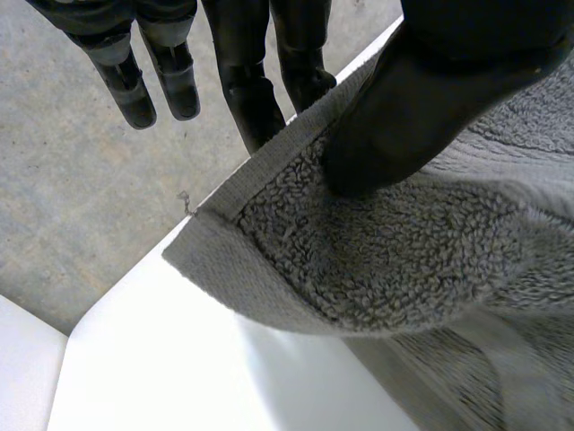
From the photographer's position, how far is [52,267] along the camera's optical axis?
21.13 inches

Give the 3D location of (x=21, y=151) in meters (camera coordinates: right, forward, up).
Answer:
(-0.376, 0.491, 0.095)

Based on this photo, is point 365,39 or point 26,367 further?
point 365,39

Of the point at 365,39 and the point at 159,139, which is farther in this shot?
the point at 365,39

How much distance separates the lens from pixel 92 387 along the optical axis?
367 mm

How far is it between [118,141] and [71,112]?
0.072 m

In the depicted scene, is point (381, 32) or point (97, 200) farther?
point (381, 32)

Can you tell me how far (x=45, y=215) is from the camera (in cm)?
51.9

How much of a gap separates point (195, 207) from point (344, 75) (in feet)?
1.205

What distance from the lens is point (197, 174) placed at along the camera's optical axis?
0.605 m

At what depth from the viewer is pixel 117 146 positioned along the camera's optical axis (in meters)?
0.543

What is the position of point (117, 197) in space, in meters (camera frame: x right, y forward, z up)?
(-0.270, 0.558, 0.033)

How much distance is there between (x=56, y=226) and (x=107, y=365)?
260mm

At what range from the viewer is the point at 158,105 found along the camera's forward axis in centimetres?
55.5

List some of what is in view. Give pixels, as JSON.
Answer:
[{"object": "towel", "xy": [395, 260]}]

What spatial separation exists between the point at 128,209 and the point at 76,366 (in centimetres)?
24.0

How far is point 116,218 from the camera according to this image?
0.562 meters

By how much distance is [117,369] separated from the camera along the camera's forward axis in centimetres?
36.2
